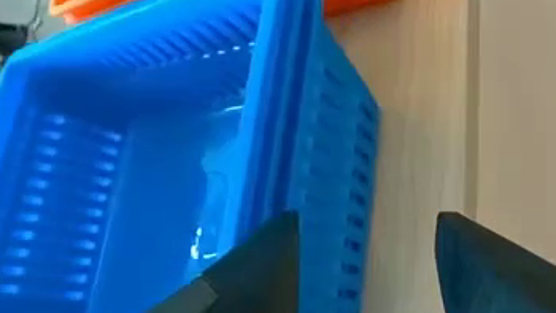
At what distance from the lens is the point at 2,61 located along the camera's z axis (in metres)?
2.876

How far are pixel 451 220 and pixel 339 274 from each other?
58mm

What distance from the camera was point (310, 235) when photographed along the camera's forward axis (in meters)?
0.135

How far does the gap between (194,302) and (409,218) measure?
109 mm

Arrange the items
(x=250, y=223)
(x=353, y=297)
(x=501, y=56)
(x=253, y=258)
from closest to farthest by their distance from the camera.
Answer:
(x=253, y=258), (x=250, y=223), (x=353, y=297), (x=501, y=56)

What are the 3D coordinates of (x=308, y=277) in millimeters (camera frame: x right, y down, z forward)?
(8, 31, 134)

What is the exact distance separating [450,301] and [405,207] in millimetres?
73

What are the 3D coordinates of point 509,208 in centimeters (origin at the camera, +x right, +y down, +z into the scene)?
(13.3, 3.0, 28.6)

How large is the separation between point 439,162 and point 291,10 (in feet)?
0.240

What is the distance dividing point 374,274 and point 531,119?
0.183m

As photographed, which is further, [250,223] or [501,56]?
[501,56]

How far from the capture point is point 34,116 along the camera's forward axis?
226mm

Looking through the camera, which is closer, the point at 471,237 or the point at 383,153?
the point at 471,237

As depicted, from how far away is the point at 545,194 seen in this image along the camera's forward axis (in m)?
0.275

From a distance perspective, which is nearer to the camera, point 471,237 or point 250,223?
point 471,237

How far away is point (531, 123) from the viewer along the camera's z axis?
29.1 cm

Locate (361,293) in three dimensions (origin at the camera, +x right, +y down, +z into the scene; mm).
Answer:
(27, 44, 164)

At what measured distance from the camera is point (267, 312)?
73mm

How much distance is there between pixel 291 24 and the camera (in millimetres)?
124

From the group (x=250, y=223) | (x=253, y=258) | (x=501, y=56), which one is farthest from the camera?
(x=501, y=56)

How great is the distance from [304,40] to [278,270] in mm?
68

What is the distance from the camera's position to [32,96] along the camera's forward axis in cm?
22.4

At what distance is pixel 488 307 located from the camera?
0.255 ft
